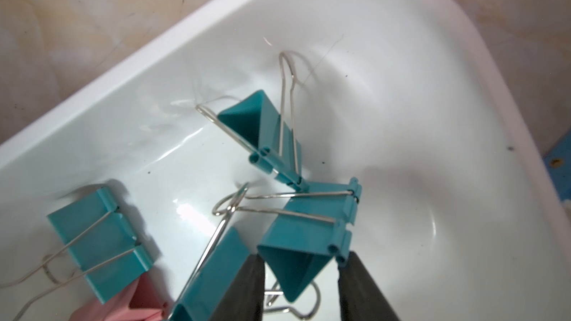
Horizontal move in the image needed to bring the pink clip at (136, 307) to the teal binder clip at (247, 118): right.
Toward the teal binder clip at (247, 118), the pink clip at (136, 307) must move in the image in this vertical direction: up.
